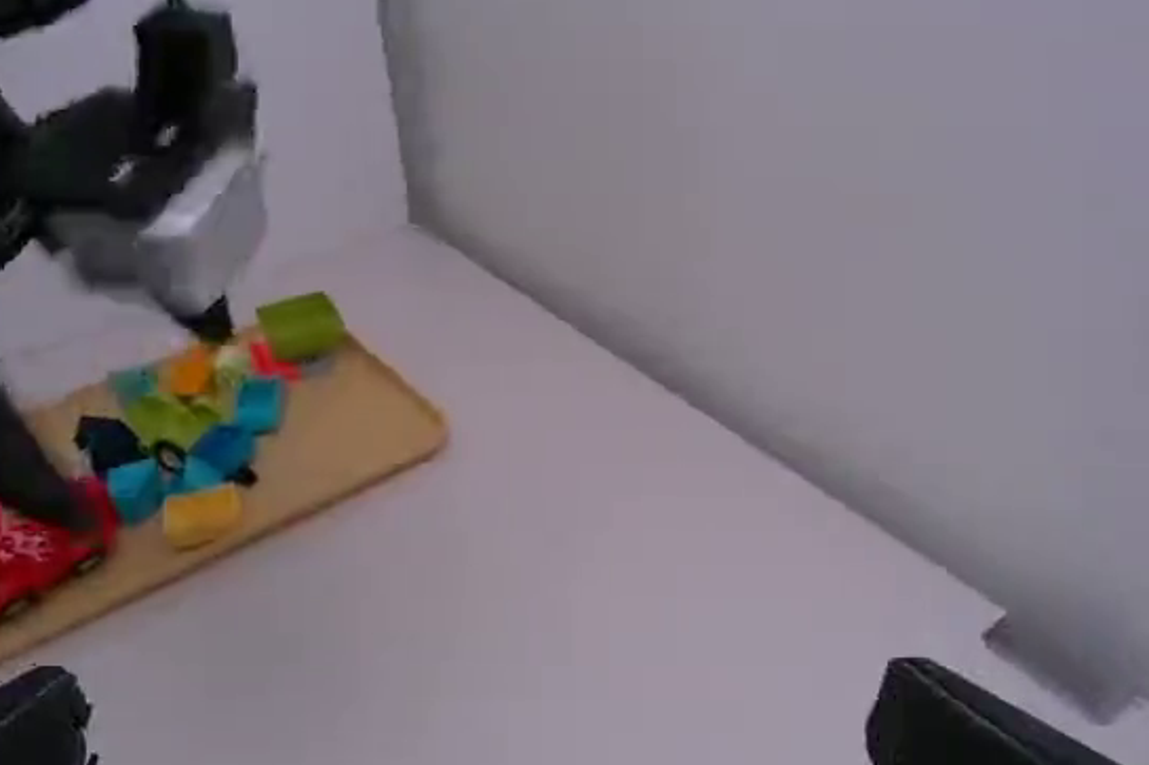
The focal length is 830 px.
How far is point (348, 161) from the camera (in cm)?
90.0
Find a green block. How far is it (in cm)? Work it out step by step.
Position in the image: (302, 327)
Endpoints: (263, 338), (343, 318)
Span in the image = sqrt((343 - 263)^2 + (338 - 318)^2) = 82 px
Real span: about 7.0 cm
Depth = focal length * real span / span in the image = 830 * 7.0 / 82 = 70.9 cm
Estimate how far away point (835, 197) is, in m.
0.49
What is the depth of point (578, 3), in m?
0.62
